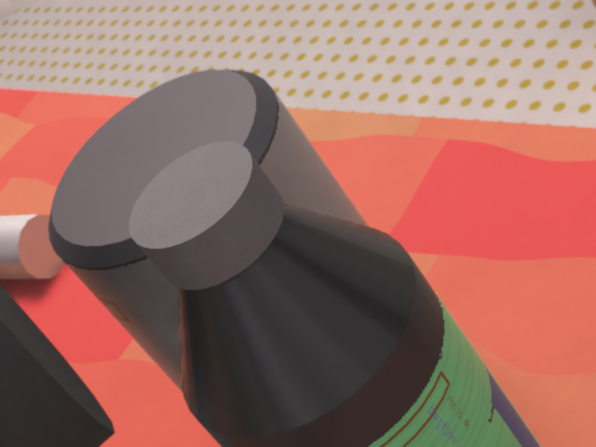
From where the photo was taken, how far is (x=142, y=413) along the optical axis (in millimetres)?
484

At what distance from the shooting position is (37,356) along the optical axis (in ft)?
1.05

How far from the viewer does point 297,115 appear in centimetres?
56.6

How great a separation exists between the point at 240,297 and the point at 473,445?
0.220ft

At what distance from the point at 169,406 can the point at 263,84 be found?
14.8 centimetres

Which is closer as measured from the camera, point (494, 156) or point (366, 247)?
point (366, 247)

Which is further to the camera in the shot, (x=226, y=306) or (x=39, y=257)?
(x=39, y=257)

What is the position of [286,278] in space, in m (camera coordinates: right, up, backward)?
(-0.002, -0.011, -0.285)

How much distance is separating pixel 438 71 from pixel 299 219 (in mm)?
1614

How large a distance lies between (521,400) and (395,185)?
123 millimetres

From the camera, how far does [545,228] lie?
0.44 meters

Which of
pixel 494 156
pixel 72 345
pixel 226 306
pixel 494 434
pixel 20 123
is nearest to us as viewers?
pixel 226 306

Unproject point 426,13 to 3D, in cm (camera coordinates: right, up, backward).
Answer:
(18.5, 30.3, -200.2)

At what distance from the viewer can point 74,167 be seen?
39.4cm

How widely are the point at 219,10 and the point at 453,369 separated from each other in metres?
2.08

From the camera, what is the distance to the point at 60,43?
101.81 inches

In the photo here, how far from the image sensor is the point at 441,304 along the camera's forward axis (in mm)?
314

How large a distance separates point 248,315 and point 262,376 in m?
0.01

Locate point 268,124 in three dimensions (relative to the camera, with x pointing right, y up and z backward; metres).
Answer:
(-0.008, 0.026, -0.362)

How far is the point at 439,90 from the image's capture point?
1.85m

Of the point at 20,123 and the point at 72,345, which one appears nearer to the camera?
the point at 72,345

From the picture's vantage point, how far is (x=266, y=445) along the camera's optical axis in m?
0.29

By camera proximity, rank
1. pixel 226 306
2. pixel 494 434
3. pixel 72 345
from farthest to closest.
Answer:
1. pixel 72 345
2. pixel 494 434
3. pixel 226 306
